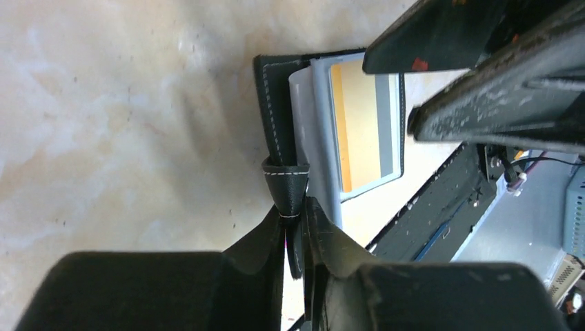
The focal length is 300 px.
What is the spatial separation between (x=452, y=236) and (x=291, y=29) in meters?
0.289

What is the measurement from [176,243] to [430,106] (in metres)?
0.134

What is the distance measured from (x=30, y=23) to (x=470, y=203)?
0.393m

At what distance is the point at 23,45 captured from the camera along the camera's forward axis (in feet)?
0.346

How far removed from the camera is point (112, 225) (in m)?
0.134

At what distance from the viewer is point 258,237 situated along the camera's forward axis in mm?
100

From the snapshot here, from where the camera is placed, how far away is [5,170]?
109 mm

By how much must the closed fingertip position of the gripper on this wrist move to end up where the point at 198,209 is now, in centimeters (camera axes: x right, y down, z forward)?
(-5.2, 0.4, 0.7)

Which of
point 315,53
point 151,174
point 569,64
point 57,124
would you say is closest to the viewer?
point 569,64

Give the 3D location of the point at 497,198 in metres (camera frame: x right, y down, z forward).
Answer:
(0.266, 0.044, 0.393)

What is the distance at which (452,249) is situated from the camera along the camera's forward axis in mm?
342

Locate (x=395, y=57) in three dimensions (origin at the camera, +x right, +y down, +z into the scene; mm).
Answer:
(45, -49, 135)

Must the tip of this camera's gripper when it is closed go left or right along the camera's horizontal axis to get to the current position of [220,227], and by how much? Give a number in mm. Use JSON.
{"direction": "left", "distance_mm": 43}

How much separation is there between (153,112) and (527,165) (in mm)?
498

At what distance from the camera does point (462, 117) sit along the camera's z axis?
0.326ft

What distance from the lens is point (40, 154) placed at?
0.114 meters

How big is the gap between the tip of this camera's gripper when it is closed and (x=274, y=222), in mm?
35

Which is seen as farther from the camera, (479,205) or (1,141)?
(479,205)

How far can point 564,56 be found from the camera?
0.293ft

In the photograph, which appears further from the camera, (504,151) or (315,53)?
(504,151)

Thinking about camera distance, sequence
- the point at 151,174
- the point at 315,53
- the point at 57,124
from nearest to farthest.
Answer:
the point at 57,124
the point at 151,174
the point at 315,53

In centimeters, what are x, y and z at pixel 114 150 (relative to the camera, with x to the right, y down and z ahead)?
(-8.0, -0.6, 12.8)

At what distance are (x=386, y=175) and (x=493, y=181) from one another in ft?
0.732

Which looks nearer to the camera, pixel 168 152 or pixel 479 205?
pixel 168 152

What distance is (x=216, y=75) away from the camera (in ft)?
0.487

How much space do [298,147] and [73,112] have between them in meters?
0.091

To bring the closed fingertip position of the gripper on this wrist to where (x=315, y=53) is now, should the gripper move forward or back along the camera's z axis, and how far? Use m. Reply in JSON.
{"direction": "forward", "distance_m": 0.031}
